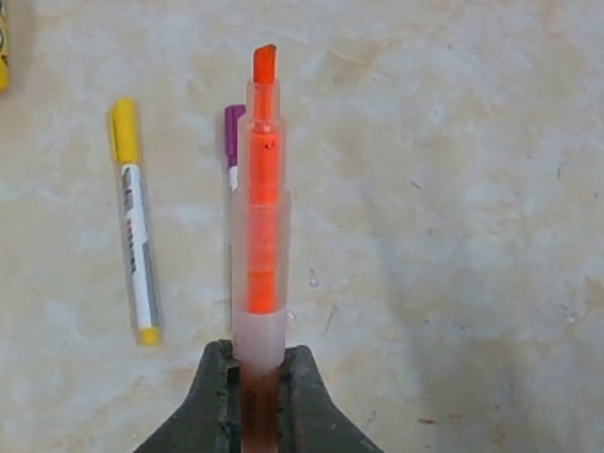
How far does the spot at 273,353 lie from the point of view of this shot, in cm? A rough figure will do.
13 cm
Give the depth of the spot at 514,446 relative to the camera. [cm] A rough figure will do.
37 cm
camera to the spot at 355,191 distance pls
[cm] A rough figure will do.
41 cm
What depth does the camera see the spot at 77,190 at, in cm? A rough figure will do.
37 cm
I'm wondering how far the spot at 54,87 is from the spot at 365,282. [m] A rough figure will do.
0.21 m
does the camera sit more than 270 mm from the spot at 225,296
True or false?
true
